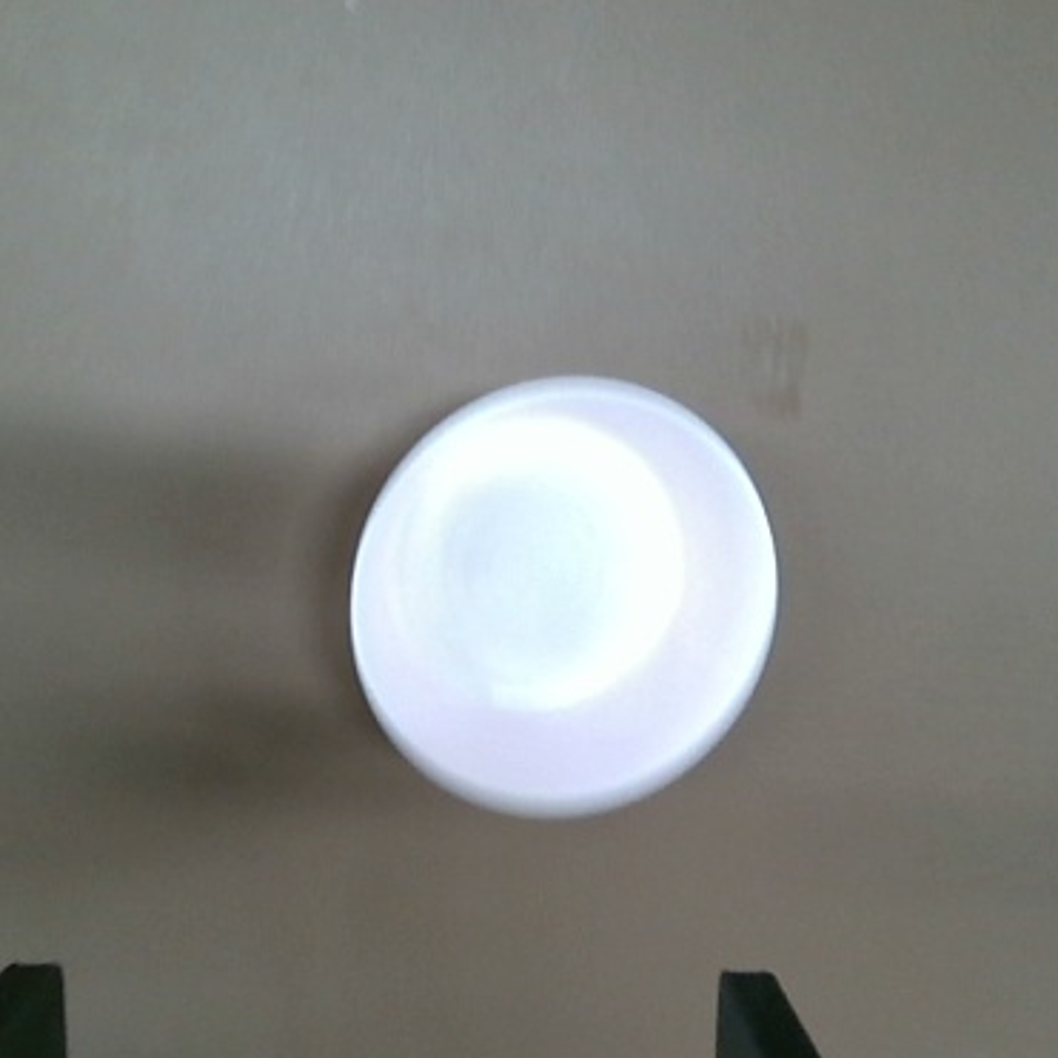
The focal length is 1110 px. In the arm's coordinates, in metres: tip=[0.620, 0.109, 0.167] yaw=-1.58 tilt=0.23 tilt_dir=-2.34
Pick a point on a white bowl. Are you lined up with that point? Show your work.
White bowl: pixel (566, 577)
Going straight down, the gripper lands at: (333, 646)
Offset right in the image ≈ 0.071 m
Offset up in the image ≈ 0.018 m
Image right, in the arm's axes = (cos(yaw), sin(yaw)) = (cos(-1.58), sin(-1.58)) = (-0.009, -1.000)
Image up, in the arm's axes = (-sin(yaw), cos(yaw)) = (1.000, -0.009)
Move = offset right * image right + offset up * image up = 0.071 * (-0.009, -1.000) + 0.018 * (1.000, -0.009) = (0.017, -0.071) m
Target = tip + move = (0.620, 0.109) + (0.017, -0.071) = (0.637, 0.038) m
Distance to move = sqrt(0.017^2 + (-0.071)^2) = 0.073 m
Lined up (within 0.02 m)? 0.073 >= 0.02, so no
